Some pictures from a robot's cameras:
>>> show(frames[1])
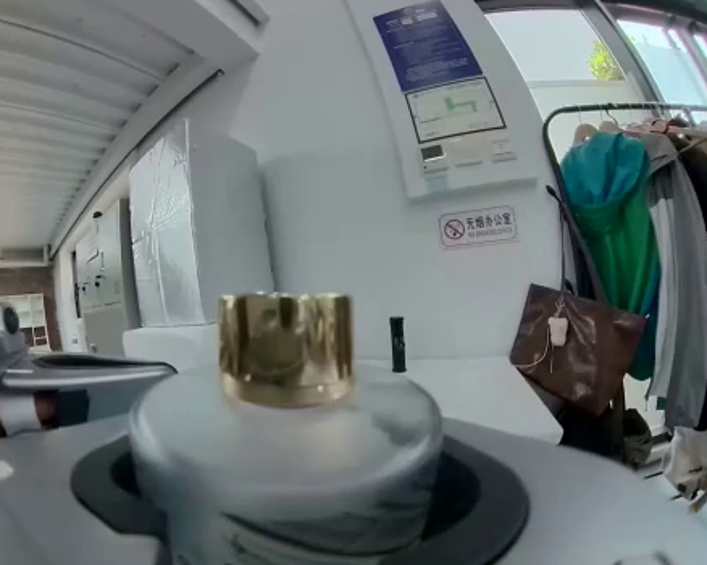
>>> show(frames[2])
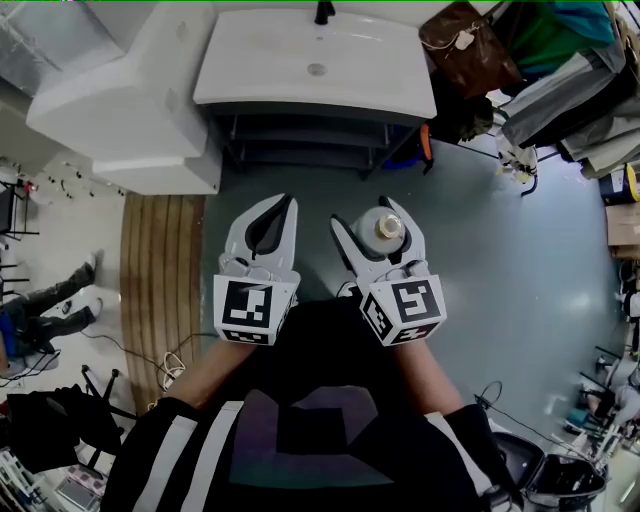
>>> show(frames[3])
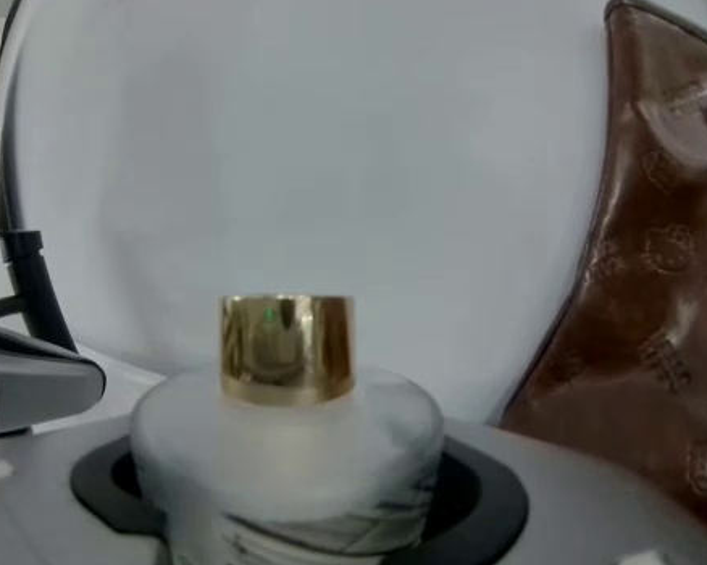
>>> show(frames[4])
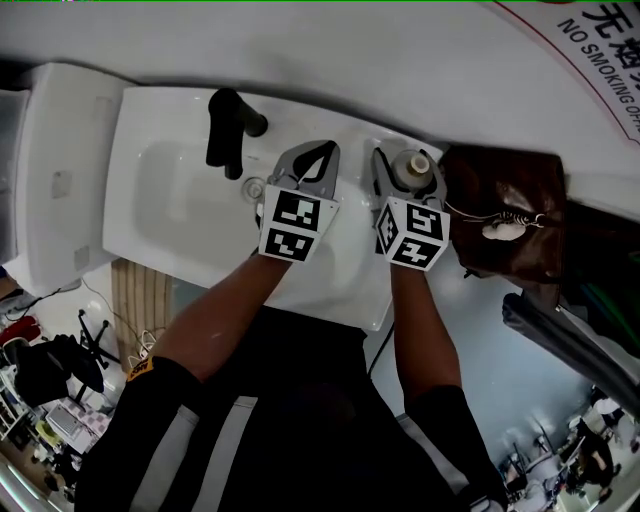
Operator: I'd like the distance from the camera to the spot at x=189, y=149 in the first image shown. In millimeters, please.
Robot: 567
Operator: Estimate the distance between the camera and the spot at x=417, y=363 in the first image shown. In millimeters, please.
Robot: 793
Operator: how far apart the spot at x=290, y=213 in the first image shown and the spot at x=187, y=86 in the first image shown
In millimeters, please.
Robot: 1180
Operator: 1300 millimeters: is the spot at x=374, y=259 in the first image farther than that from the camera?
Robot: no
